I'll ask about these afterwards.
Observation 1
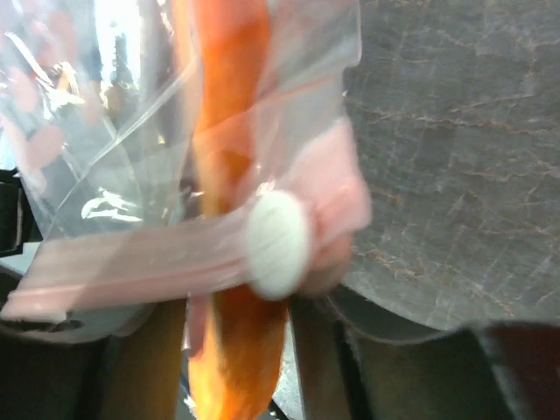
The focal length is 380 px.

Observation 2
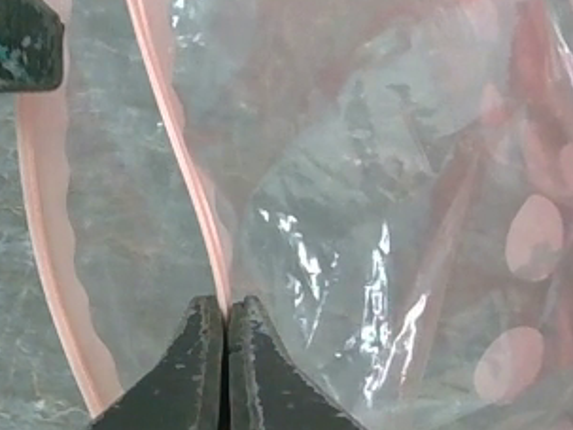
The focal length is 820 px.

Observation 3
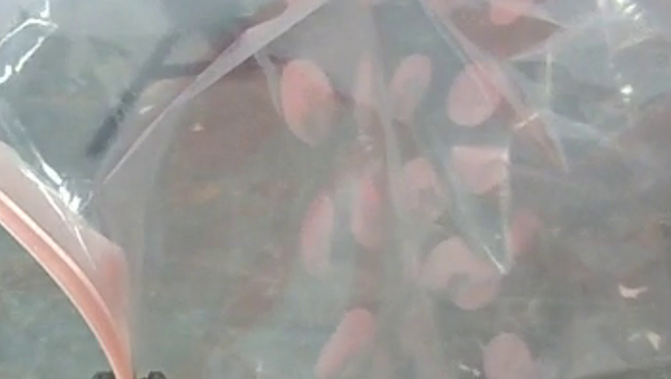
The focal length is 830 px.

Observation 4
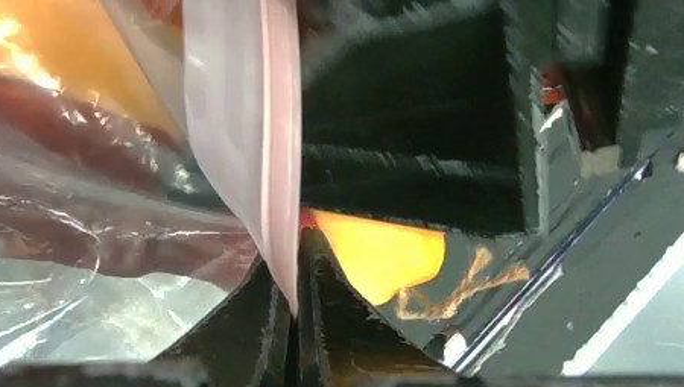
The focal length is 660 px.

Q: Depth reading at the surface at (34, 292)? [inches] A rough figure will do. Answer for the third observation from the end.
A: 15
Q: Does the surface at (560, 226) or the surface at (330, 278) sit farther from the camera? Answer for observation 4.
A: surface at (560, 226)
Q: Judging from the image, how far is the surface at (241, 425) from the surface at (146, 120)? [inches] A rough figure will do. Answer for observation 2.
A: 14
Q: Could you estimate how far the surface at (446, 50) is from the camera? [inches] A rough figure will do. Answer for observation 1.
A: 9
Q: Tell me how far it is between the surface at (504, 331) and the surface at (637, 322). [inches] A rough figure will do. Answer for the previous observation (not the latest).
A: 2
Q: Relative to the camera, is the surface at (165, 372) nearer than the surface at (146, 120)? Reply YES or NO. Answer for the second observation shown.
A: YES.
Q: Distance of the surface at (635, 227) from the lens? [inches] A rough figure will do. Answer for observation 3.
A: 17
